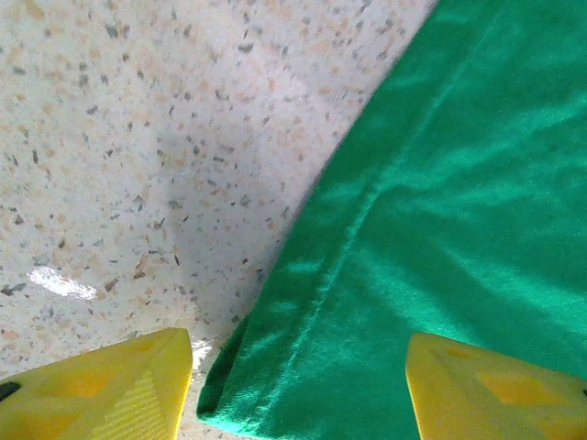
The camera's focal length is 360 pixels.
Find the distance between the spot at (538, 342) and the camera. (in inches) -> 5.7
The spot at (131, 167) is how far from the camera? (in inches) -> 4.1
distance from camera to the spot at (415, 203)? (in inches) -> 4.9
